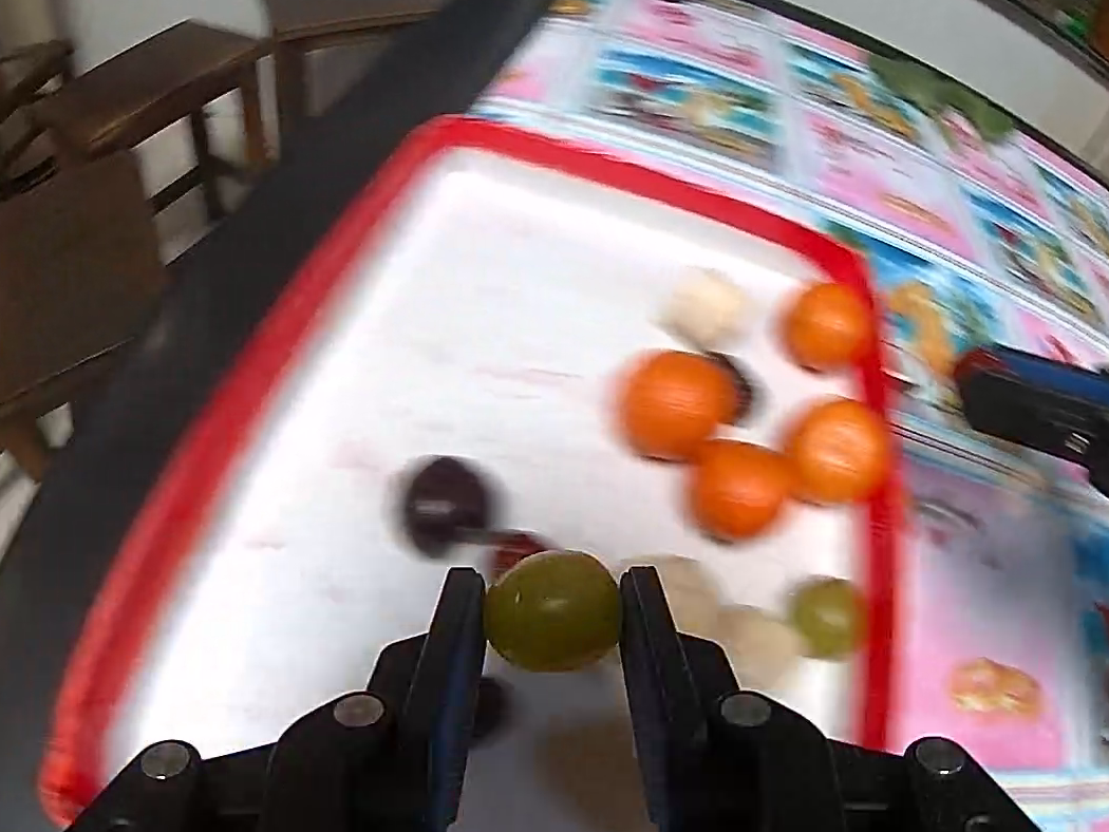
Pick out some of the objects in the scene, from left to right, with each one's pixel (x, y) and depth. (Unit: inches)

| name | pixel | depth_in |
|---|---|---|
| brown wooden stool | [169, 77] | 30.9 |
| dark purple round fruit | [445, 502] | 6.6 |
| dark purple round fruit | [491, 713] | 6.3 |
| dark purple round fruit | [510, 548] | 6.7 |
| beige round mushroom | [692, 596] | 6.5 |
| beige round mushroom | [762, 648] | 6.2 |

